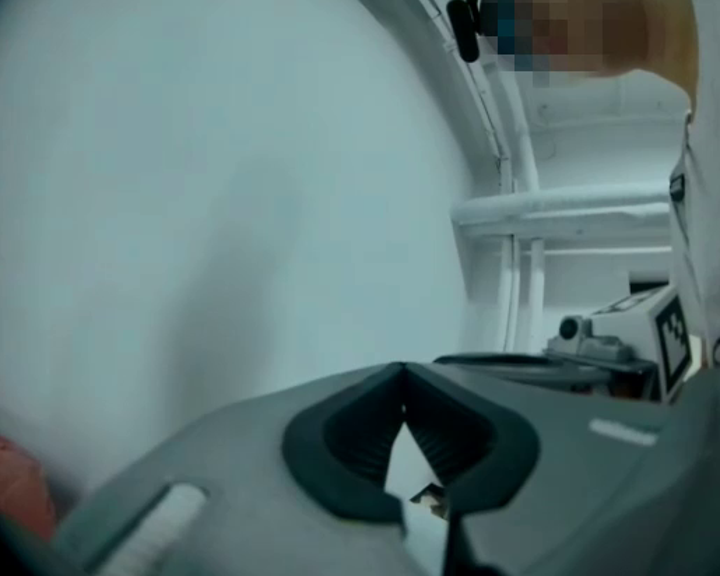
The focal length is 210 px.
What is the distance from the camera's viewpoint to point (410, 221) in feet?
3.197

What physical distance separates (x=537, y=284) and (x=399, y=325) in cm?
101.2

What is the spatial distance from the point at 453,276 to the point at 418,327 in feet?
1.721

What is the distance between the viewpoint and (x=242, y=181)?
48.2cm

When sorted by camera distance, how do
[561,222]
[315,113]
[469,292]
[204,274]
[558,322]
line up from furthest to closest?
[469,292] → [558,322] → [561,222] → [315,113] → [204,274]

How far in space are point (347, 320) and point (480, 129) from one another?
2060mm

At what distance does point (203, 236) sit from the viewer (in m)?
0.443

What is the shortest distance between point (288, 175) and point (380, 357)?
764 mm

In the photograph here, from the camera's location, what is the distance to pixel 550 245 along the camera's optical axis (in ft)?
3.994

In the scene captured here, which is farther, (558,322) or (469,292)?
(469,292)

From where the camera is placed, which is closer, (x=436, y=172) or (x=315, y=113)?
(x=315, y=113)

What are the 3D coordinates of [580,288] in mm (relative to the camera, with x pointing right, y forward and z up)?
(1559, 1021, -55)

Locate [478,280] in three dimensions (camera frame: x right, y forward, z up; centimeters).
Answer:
(99.1, 158.6, 4.9)

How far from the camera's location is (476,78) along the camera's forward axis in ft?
2.734

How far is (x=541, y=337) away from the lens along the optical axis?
115.9 centimetres

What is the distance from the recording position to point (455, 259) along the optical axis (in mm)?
1354

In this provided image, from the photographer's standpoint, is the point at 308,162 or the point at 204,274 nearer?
the point at 204,274

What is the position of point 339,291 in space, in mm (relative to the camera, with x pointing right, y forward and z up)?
(-72, 725, -12)

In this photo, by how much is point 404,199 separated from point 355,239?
381 millimetres

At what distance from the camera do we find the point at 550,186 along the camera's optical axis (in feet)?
3.640

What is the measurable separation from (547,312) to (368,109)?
5.605ft

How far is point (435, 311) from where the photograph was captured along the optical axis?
1.192 meters

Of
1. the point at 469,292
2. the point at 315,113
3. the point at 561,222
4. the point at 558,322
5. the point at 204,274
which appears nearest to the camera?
the point at 204,274
